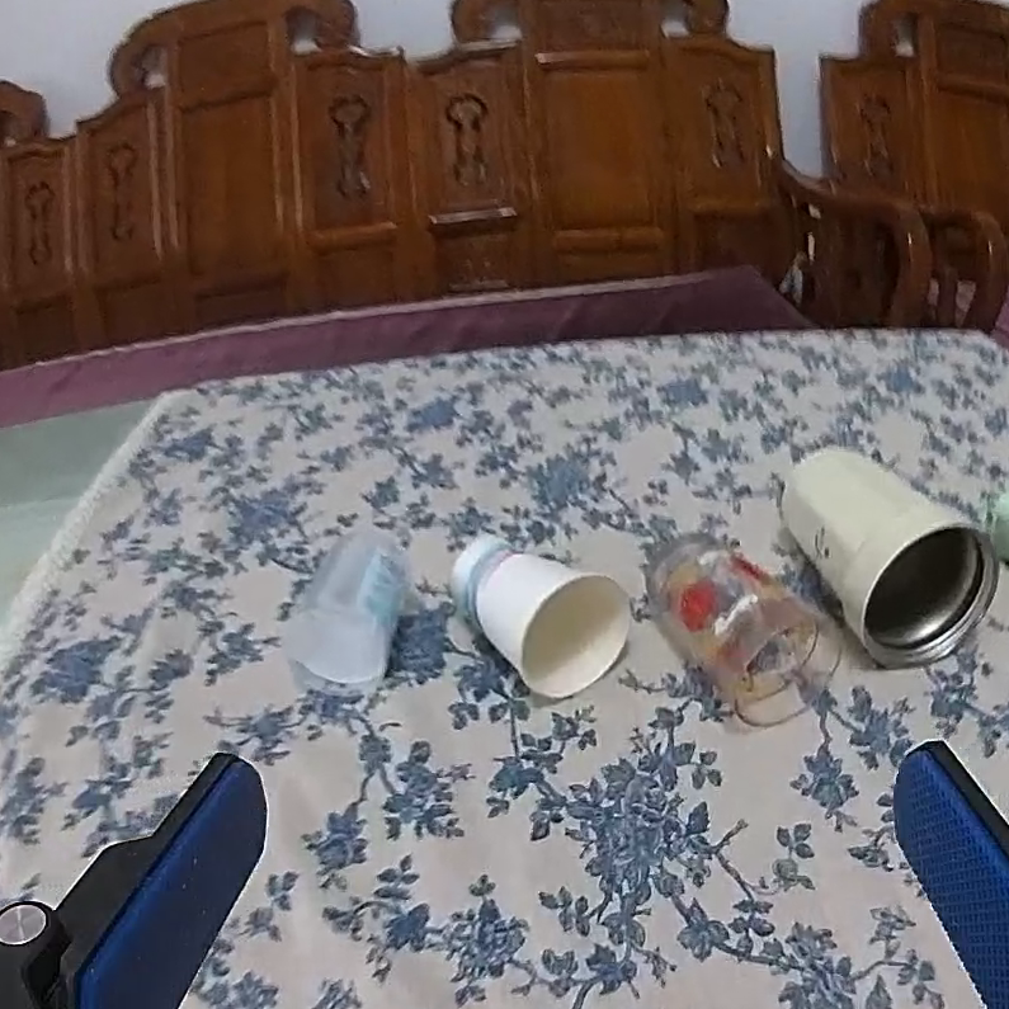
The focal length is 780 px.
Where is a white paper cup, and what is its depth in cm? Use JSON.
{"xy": [559, 621], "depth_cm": 39.3}
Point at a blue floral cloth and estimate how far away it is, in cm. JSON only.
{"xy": [586, 1004], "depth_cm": 26.5}
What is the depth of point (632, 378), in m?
0.749
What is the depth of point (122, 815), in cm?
33.4
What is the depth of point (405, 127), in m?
1.285
